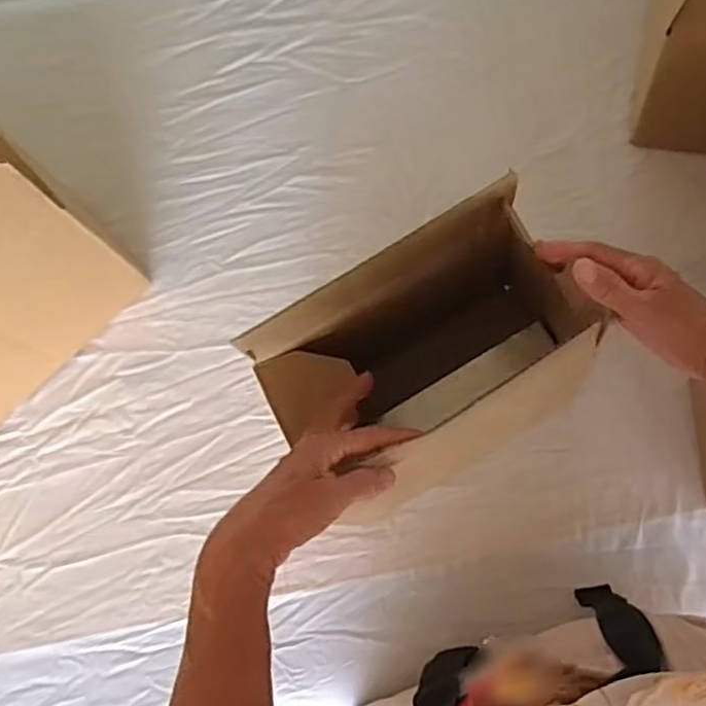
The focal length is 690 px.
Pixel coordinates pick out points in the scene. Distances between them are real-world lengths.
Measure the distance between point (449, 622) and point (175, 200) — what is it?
0.497 meters

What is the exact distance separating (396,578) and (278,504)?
10.53 inches

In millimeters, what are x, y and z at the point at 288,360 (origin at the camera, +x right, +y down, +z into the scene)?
(-40, 9, 530)

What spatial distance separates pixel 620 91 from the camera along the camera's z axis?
71.1 centimetres

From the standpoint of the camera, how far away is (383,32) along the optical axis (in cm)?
78.3

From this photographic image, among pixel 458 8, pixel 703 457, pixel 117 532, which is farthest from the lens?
pixel 458 8

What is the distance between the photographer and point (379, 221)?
71.3cm

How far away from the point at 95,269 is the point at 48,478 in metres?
0.206

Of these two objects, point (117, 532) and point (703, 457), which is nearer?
point (703, 457)

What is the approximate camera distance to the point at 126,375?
73.2 centimetres

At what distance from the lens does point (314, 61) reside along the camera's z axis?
787mm

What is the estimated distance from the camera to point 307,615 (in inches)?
24.73

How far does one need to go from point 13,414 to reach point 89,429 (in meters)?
0.072

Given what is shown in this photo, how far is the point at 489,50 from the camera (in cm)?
76.5

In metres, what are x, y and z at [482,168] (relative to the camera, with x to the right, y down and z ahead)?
(0.140, -0.187, 0.719)

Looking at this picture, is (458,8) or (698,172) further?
(458,8)

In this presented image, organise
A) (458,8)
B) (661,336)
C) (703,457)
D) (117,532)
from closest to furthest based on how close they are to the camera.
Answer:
1. (661,336)
2. (703,457)
3. (117,532)
4. (458,8)

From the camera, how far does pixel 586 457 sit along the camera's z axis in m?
0.606

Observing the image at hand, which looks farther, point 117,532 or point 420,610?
point 117,532

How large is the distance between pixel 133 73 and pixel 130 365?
31.2 centimetres

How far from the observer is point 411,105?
752 mm

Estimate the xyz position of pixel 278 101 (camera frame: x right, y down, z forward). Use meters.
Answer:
(-0.065, -0.257, 0.781)

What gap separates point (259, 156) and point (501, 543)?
1.520 ft
